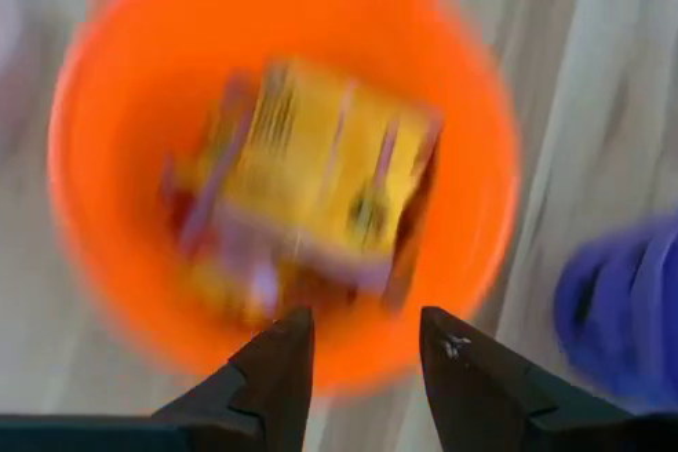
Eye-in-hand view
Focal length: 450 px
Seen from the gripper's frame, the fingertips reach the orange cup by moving 70 millimetres to the left, 68 millimetres up and 70 millimetres forward.
